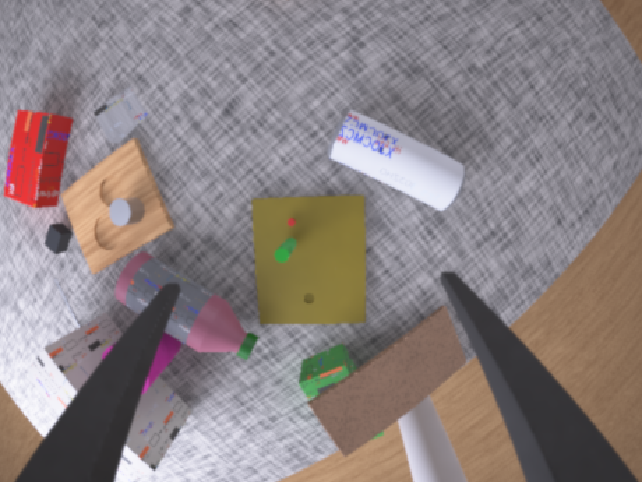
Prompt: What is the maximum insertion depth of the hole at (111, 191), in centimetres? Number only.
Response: 0.6

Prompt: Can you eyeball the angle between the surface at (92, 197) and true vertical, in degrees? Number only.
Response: 89

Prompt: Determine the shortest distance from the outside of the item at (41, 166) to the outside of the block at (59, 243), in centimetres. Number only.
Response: 2.4

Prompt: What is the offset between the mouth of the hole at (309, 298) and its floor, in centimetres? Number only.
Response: 0.4

